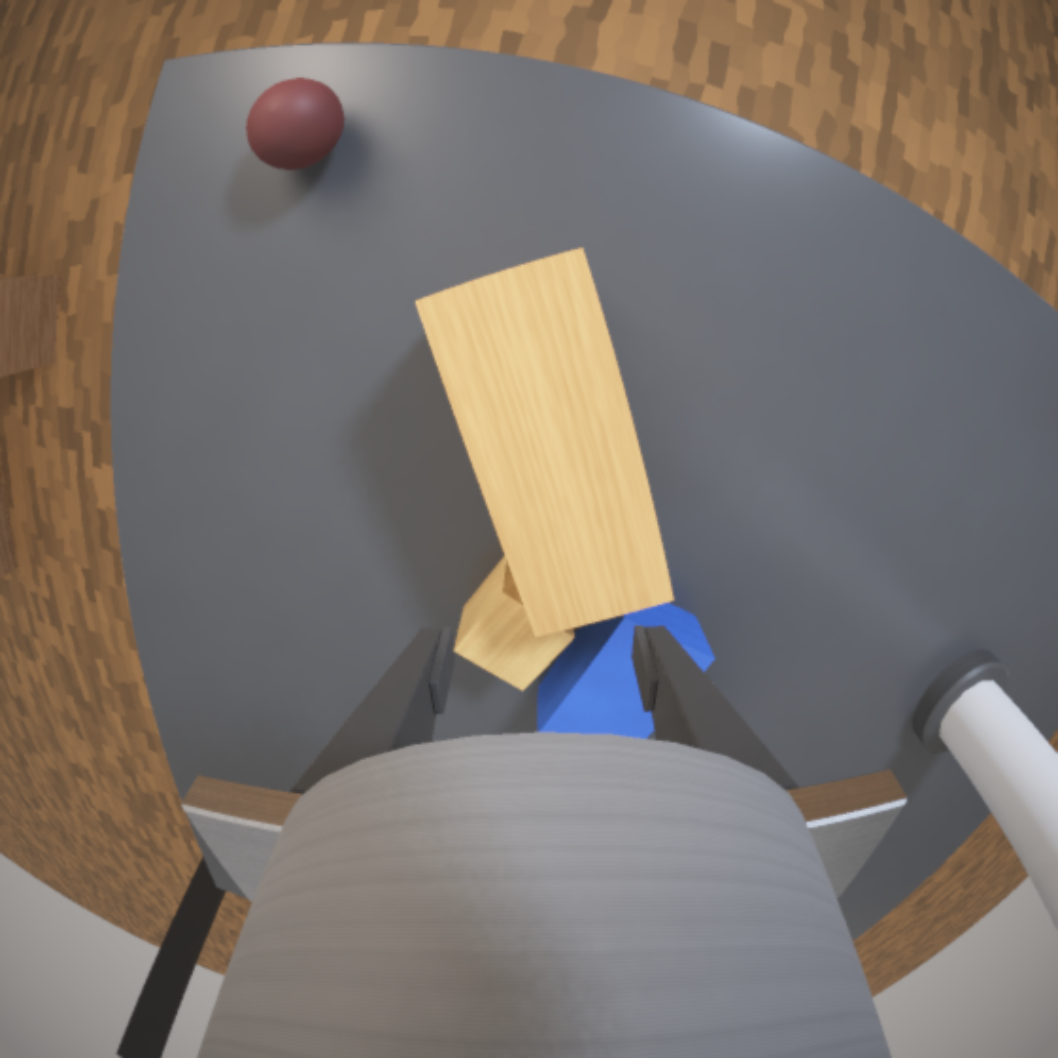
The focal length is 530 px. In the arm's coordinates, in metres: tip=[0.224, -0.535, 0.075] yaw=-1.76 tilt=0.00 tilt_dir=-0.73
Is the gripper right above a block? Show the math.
Block: pixel (550, 439)
Where the gripper would land: (541, 492)
Error right in the picture: about 0.004 m
Error up in the picture: about 0.018 m
Picture right, in the arm's axes = (cos(yaw), sin(yaw)) = (cos(-1.76), sin(-1.76)) = (-0.188, -0.982)
Picture up, in the arm's axes = (-sin(yaw), cos(yaw)) = (0.982, -0.188)
Move = error right * picture right + error up * picture up = 0.004 * (-0.188, -0.982) + 0.018 * (0.982, -0.188) = (0.017, -0.007) m
Goal = tip + move = (0.224, -0.535) + (0.017, -0.007) = (0.241, -0.542) m
Distance to move = sqrt(0.017^2 + (-0.007)^2) = 0.018 m
Lined up (within 0.02 m)? 0.018 < 0.02, so yes
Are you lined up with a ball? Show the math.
Ball: pixel (295, 123)
Where the gripper would land: (541, 492)
Error right in the picture: about -0.092 m
Error up in the picture: about 0.146 m
Picture right, in the arm's axes = (cos(yaw), sin(yaw)) = (cos(-1.76), sin(-1.76)) = (-0.188, -0.982)
Picture up, in the arm's axes = (-sin(yaw), cos(yaw)) = (0.982, -0.188)
Move = error right * picture right + error up * picture up = -0.092 * (-0.188, -0.982) + 0.146 * (0.982, -0.188) = (0.161, 0.063) m
Goal = tip + move = (0.224, -0.535) + (0.161, 0.063) = (0.385, -0.472) m
Distance to move = sqrt(0.161^2 + 0.063^2) = 0.173 m
Lined up (within 0.02 m)? 0.173 >= 0.02, so no
